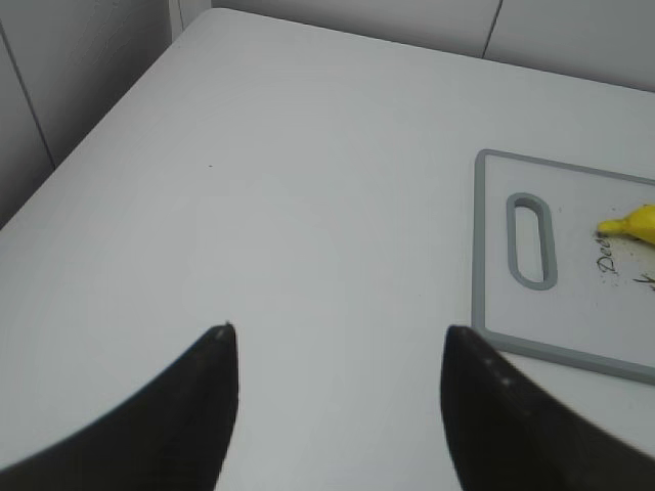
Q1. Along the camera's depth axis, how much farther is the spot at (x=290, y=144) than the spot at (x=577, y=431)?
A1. About 443 mm.

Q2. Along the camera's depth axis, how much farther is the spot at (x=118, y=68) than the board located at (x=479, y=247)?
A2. About 156 mm.

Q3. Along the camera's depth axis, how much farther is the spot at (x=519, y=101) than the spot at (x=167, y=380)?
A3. About 499 mm.

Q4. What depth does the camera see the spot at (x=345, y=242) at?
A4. 439 mm, roughly.

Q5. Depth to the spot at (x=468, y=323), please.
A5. 394 mm from the camera.

